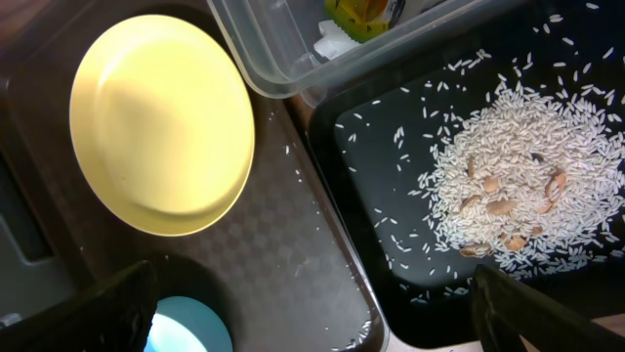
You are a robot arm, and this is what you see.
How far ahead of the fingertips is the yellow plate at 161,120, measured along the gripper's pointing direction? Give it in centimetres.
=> The yellow plate at 161,120: 20.6 centimetres.
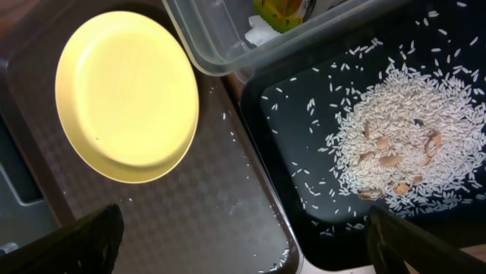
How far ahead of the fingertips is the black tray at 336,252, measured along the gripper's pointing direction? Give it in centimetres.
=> The black tray at 336,252: 10.5 centimetres.
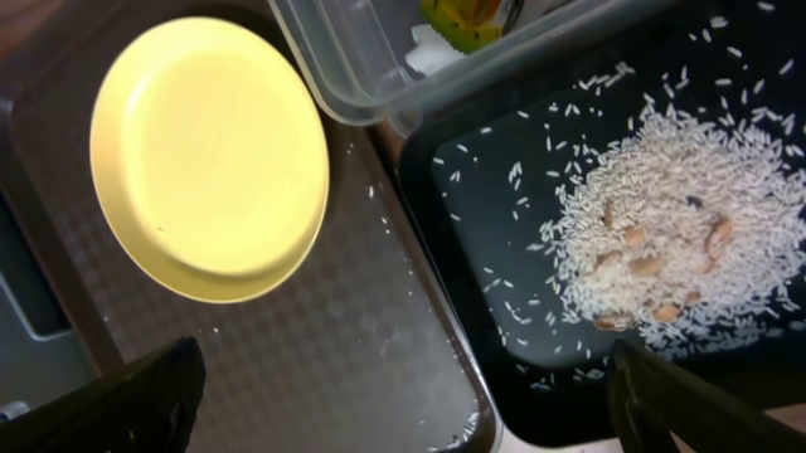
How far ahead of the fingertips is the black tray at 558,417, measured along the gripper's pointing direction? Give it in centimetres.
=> The black tray at 558,417: 10.5 centimetres.
